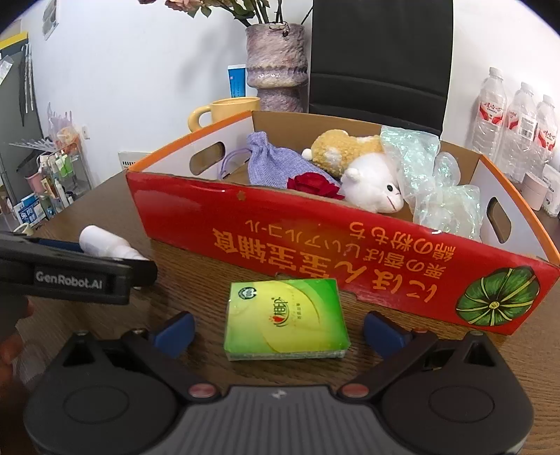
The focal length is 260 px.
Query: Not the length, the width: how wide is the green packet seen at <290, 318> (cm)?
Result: 6.4 cm
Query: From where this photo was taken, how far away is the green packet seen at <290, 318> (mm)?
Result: 137 mm
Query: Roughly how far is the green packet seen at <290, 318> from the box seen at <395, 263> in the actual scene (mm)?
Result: 66 mm
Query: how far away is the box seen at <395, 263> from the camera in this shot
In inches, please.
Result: 5.3 in
